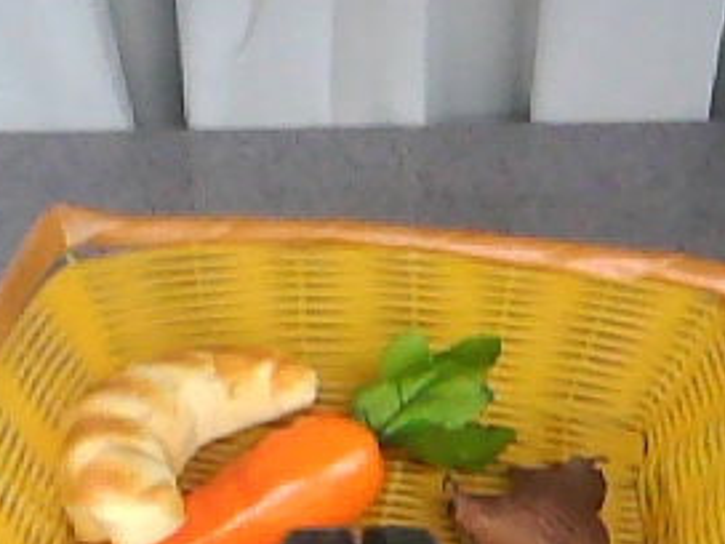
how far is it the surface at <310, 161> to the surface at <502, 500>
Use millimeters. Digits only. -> 259
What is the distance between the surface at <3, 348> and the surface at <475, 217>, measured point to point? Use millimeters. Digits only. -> 249
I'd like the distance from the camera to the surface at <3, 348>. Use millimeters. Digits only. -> 480
